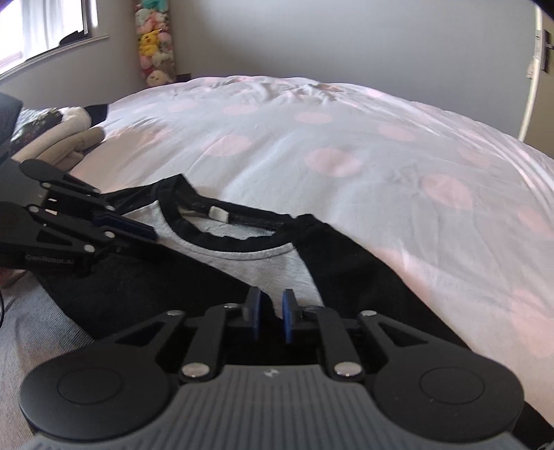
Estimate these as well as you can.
Prompt: How far off is the point at (398, 26) from whoever took this picture? Use centimeters. Round it.
Response: 95

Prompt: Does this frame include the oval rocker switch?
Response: No.

Prompt: Find the shirt and give the pixel.
Response: (256, 263)

Prompt: Which is nearer to us in this shot, the point at (305, 46) or the point at (493, 249)?
Response: point at (493, 249)

